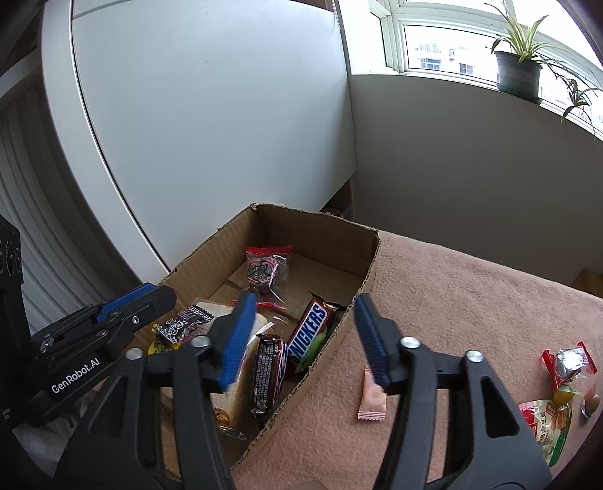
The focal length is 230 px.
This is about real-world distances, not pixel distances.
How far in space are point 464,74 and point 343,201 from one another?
103.7 centimetres

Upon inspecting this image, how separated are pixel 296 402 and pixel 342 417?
0.04 meters

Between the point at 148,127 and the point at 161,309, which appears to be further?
the point at 148,127

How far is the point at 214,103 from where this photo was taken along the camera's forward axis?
0.860 ft

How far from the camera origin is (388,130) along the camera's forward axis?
1.891 feet

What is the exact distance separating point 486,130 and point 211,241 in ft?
2.14

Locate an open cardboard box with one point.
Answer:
(368, 258)

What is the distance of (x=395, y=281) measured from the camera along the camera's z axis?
23.2cm

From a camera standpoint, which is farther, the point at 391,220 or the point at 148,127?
the point at 391,220

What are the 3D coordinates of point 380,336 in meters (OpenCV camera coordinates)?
(0.029, 0.036, 0.077)

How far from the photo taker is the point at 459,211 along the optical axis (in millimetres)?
583

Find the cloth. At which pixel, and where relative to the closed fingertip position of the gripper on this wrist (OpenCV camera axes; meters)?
(470, 301), offset (0.174, 0.029, 0.059)

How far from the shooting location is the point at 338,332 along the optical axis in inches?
5.57

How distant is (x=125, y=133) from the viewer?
177 mm

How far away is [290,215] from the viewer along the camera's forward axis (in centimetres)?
26.1

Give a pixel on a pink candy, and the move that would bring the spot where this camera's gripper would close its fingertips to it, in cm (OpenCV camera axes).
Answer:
(371,401), offset (5.2, 9.0, 1.3)

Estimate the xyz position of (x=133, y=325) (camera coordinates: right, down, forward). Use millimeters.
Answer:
(-99, 51, 102)

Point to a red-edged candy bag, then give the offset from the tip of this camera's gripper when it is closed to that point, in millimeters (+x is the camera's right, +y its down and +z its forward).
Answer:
[267,270], offset (-36, -5, 101)

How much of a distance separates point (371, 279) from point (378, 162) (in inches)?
22.27

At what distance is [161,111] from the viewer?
20.5cm

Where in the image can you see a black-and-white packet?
(187, 320)

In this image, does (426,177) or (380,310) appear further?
(426,177)
